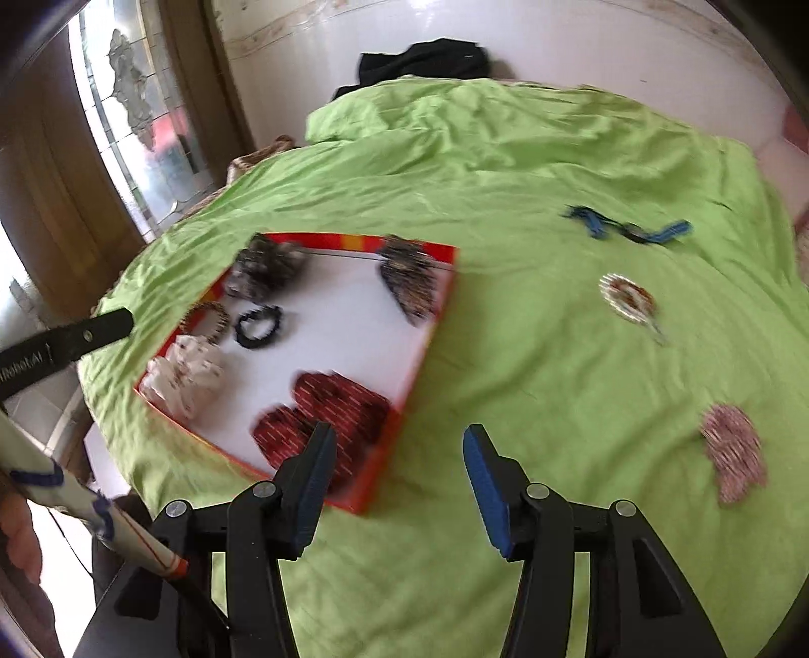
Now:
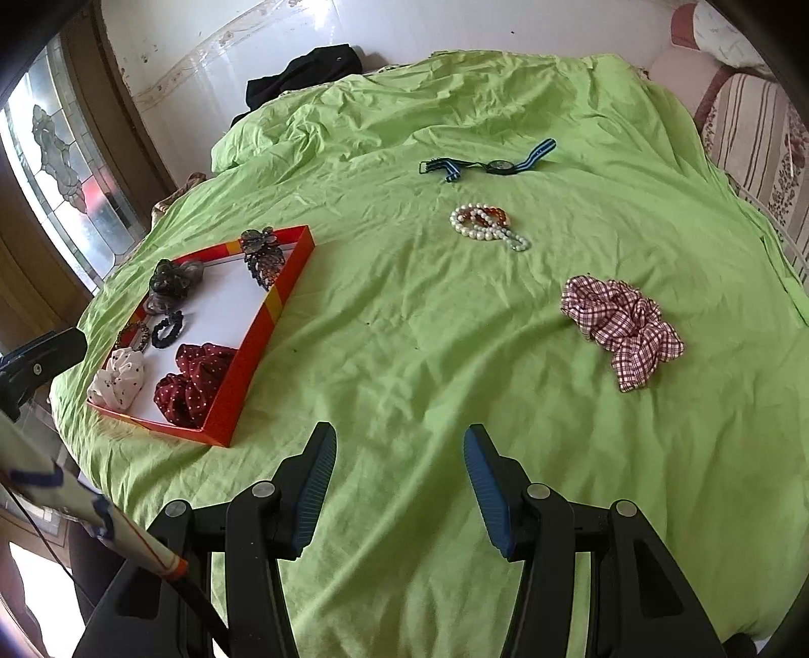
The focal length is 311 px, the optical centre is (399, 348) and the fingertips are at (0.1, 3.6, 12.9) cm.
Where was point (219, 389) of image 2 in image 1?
[369, 454]
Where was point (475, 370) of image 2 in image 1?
[632, 475]
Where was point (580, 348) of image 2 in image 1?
[699, 464]
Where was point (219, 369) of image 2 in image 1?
[365, 423]
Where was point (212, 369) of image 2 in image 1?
[356, 421]
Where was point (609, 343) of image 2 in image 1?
[724, 466]
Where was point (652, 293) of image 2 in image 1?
[754, 418]
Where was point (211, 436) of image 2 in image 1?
[341, 500]
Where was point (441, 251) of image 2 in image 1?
[597, 326]
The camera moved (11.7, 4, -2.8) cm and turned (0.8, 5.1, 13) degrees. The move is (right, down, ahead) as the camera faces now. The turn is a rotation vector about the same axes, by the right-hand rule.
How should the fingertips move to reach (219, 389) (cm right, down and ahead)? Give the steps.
Same point in image 1: (369, 454)
Lens distortion: too large to triangulate
Depth ~ 20.1 cm
Right of the camera ~ -13.3 cm
Down from the camera ~ 3.0 cm
Offset = (right, down, depth) - fingertips = (-13.3, 3.0, 20.1) - (0.1, 3.6, 12.9) = (-13.4, -0.6, 7.2) cm
Would the fingertips close on that exact spot? no
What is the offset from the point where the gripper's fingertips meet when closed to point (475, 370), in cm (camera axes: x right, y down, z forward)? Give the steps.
Same point in image 1: (632, 475)
Lens distortion: too large to triangulate
Depth ~ 20.5 cm
Right of the camera = (x - centre x) * depth / focal length = (475 - 399) * 20.5 / 311 = 5.0 cm
Down from the camera = (y - centre y) * depth / focal length = (370 - 348) * 20.5 / 311 = 1.5 cm
Offset = (right, down, depth) - fingertips = (5.0, 1.5, 20.5) - (0.1, 3.6, 12.9) = (4.9, -2.1, 7.6) cm
Would the fingertips close on that exact spot? no
